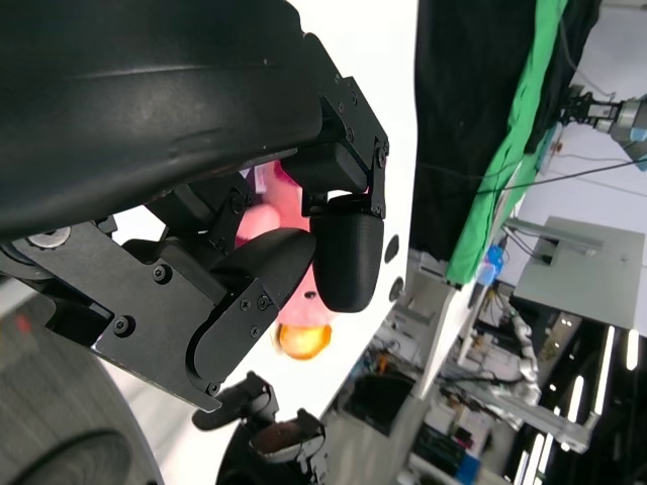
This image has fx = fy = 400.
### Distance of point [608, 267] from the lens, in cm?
135 cm

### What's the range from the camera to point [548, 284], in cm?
136 cm

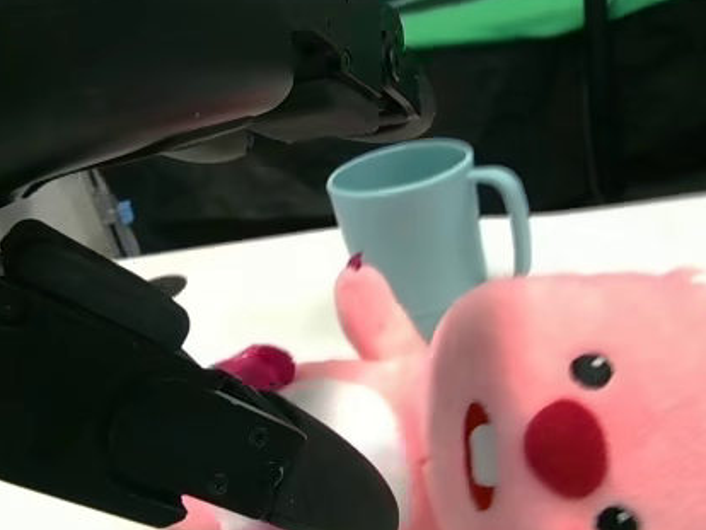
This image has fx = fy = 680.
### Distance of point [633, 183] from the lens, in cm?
82 cm

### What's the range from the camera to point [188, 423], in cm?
10 cm

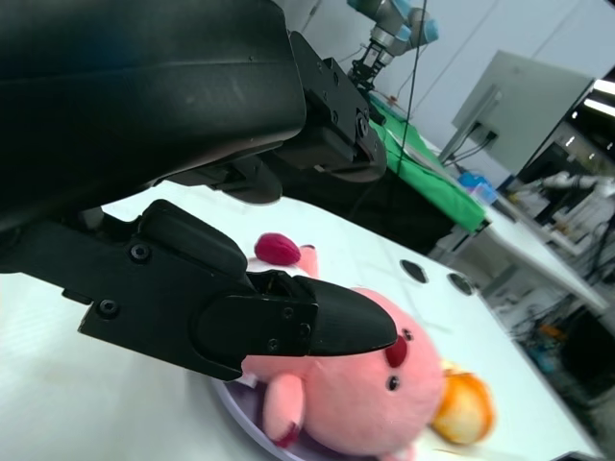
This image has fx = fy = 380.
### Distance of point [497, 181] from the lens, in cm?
211 cm

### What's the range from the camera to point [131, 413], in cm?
23 cm

